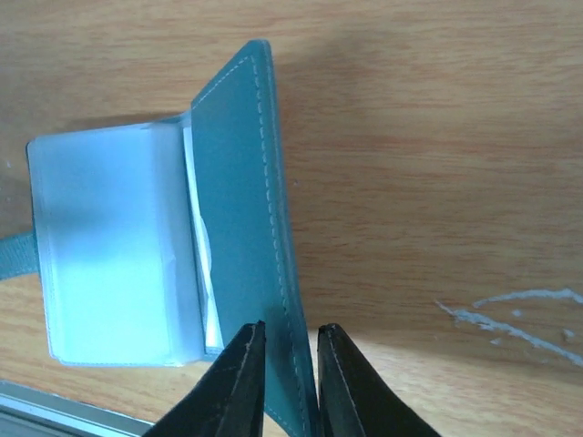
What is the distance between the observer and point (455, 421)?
0.420 feet

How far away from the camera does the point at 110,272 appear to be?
141 mm

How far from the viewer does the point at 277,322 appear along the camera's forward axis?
0.096 m

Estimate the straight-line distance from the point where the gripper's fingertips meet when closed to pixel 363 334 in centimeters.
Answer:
4.9

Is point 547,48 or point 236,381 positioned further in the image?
point 547,48

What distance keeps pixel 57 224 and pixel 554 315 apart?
7.33 inches

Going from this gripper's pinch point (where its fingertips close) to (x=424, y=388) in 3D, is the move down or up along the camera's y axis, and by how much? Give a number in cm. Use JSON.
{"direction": "down", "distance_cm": 2.9}

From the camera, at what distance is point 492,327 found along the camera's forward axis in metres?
0.123

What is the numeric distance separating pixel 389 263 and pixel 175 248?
82 millimetres

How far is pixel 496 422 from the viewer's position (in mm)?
124

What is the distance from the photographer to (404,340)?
5.15 inches

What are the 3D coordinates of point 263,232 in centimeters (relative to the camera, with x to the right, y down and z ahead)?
(-0.7, 0.5, 9.9)

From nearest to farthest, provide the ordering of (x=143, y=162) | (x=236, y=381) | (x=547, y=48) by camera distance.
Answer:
(x=236, y=381) < (x=547, y=48) < (x=143, y=162)

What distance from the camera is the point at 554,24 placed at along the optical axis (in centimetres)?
11.3

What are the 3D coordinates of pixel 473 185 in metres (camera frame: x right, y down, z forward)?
(0.063, -0.011, 0.122)

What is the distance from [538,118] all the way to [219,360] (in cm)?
12.1

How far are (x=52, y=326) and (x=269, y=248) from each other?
0.111 meters

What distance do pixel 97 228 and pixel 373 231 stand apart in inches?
4.23

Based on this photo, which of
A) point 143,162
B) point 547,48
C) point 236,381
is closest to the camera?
point 236,381

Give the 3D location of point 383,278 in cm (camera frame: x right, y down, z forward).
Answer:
(3.5, 2.3, 13.1)

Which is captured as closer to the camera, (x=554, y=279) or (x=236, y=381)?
(x=236, y=381)

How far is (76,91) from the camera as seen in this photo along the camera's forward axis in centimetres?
16.2

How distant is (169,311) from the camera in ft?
0.457

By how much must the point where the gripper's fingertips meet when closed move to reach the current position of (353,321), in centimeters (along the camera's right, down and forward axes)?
(2.4, 0.6, 4.0)

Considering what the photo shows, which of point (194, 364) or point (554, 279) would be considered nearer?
point (554, 279)

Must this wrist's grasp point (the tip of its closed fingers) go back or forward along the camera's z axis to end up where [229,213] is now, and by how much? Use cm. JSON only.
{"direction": "forward", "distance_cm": 2.3}

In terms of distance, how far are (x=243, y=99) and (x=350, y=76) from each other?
0.164ft
